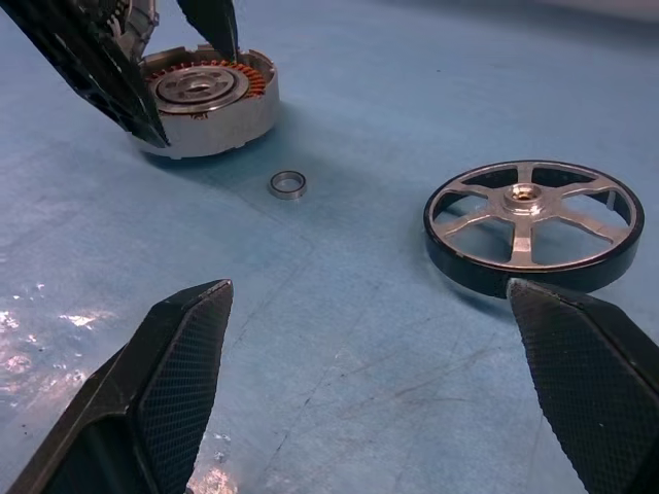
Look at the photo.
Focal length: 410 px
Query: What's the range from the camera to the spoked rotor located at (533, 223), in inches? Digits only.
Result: 6.6
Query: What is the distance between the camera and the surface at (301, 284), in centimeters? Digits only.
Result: 18.1
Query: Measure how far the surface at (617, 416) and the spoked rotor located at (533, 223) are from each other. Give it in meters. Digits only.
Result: 0.116
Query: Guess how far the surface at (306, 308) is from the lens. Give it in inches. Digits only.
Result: 6.8
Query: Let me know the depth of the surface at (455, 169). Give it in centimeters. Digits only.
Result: 23.2
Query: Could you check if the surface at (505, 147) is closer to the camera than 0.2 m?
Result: No
